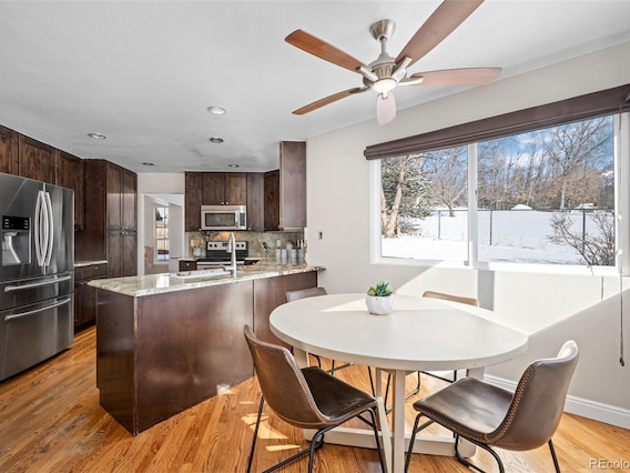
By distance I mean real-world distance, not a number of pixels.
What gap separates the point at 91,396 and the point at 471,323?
2.67m

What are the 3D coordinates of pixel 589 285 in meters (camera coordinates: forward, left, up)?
(2.06, -1.77, -0.32)

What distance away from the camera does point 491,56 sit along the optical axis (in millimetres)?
2047

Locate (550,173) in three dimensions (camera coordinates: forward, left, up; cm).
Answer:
(229, -170, 45)

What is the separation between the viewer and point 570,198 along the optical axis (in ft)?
7.27

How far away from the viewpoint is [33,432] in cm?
185

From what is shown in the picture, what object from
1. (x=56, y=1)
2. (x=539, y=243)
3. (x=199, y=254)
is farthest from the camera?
(x=199, y=254)

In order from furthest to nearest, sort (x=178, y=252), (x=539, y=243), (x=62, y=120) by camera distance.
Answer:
(x=178, y=252) > (x=62, y=120) > (x=539, y=243)

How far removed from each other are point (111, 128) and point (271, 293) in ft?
7.92

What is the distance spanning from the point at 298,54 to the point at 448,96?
1.39 meters

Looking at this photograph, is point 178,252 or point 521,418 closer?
point 521,418

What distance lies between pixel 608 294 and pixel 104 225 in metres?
5.33

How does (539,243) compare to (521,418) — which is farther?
(539,243)

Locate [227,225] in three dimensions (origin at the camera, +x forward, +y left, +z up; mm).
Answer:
(5161, 1471, 180)

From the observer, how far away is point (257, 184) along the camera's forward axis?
5261 mm

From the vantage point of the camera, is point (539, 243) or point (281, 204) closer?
point (539, 243)

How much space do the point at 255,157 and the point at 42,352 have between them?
10.6 ft

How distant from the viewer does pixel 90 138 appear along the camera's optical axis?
347cm

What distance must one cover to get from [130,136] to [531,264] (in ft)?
13.4

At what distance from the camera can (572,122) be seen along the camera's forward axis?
2.10 meters

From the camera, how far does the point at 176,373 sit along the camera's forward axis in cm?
207

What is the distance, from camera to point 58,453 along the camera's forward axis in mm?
1669

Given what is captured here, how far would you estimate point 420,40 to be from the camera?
1313 mm
